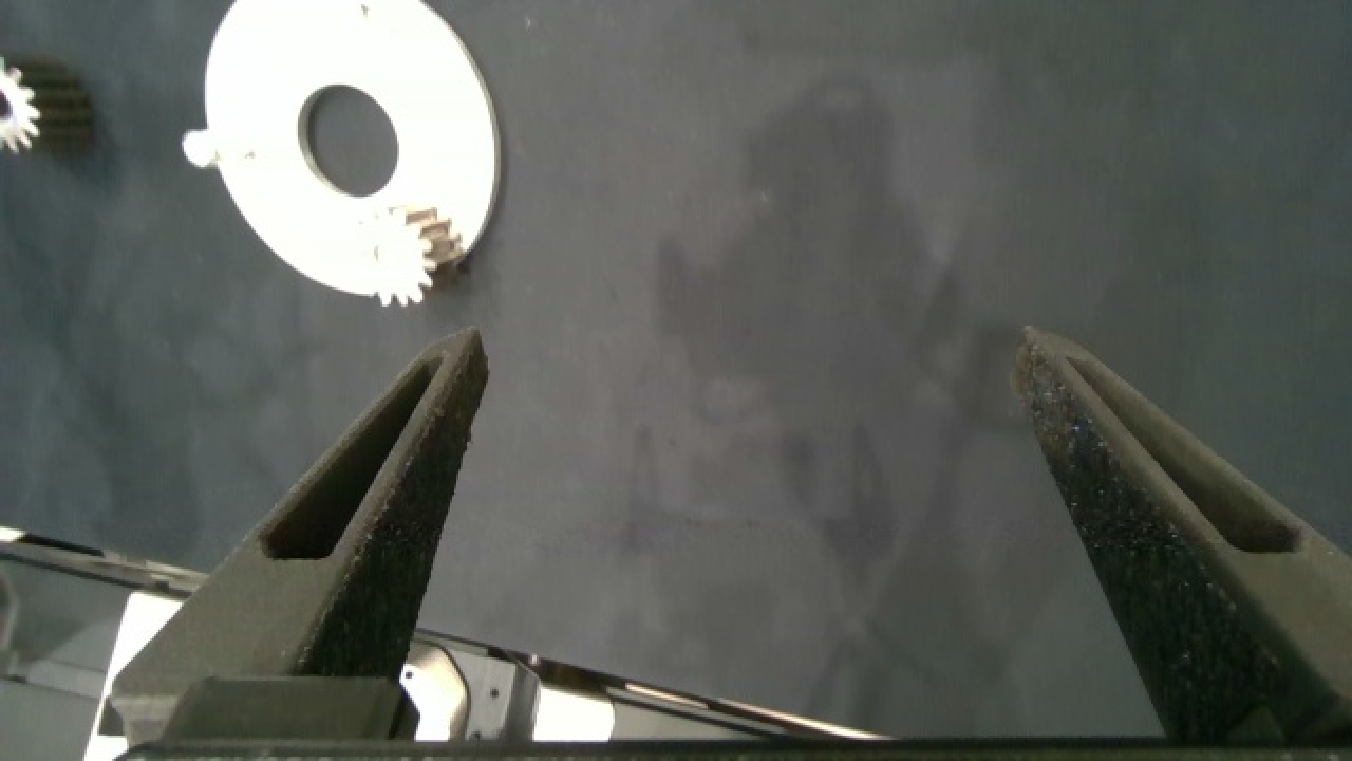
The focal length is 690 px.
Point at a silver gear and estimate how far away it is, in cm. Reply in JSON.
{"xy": [410, 233], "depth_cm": 28.6}
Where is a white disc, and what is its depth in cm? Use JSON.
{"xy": [298, 45], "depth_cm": 29.1}
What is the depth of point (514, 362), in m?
0.338
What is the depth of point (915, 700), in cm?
37.0
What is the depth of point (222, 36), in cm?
29.5
